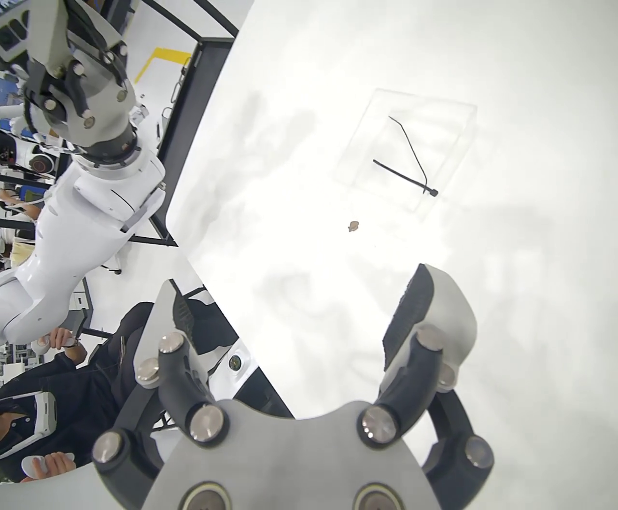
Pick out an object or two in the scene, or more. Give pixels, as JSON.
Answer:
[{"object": "clear square tray", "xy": [435, 126]}, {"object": "zip tie", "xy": [404, 177]}]

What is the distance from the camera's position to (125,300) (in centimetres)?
210.7

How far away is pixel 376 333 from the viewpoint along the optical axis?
0.25 meters

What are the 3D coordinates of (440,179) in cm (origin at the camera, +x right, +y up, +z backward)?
(13.2, 7.3, -22.0)

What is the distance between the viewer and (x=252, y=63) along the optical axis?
405 mm

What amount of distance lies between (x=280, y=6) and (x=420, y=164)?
401 millimetres

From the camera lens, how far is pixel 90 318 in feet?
8.20

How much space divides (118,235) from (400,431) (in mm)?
410

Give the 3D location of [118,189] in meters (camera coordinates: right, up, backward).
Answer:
(-0.246, 0.090, -0.305)

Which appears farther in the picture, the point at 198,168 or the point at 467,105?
the point at 198,168

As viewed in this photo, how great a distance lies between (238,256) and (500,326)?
1.114 ft

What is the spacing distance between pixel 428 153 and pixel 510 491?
0.30 meters

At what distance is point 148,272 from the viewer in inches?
75.40

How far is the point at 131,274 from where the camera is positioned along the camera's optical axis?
2.10m

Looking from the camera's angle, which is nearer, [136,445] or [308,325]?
[136,445]

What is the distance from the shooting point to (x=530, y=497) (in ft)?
0.53

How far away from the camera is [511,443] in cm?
17.6

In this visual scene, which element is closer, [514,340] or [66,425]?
[514,340]
